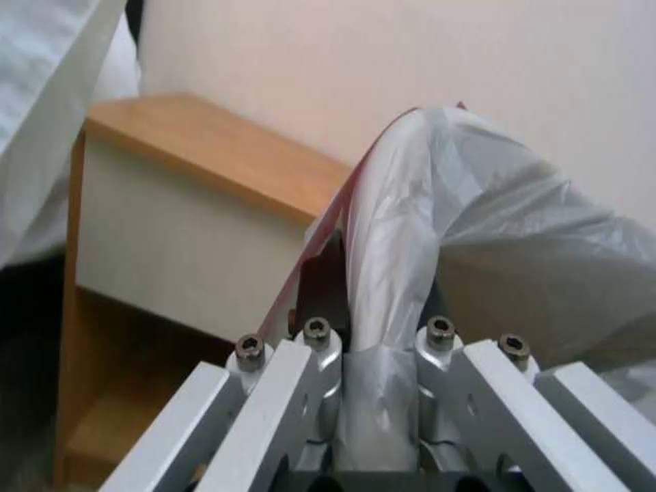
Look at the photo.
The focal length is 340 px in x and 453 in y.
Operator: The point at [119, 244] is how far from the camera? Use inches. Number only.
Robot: 15.6
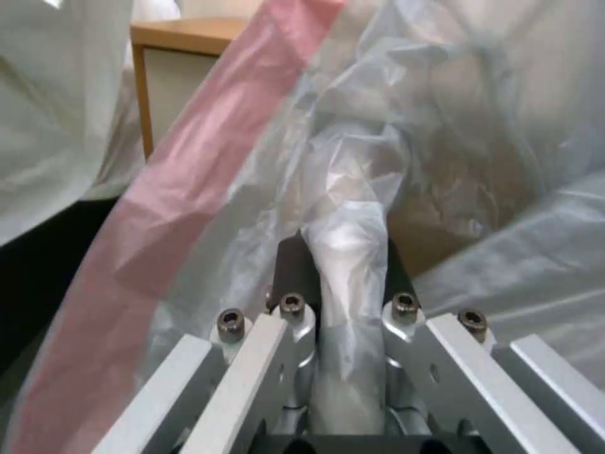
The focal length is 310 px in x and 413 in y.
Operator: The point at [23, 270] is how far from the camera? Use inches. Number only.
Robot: 12.8
